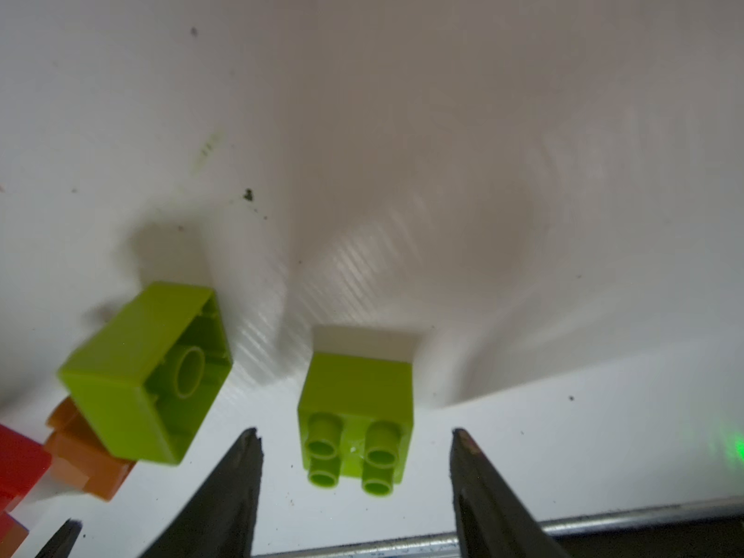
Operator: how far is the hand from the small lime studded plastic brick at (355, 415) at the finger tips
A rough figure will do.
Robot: About 2 centimeters from the small lime studded plastic brick at (355, 415).
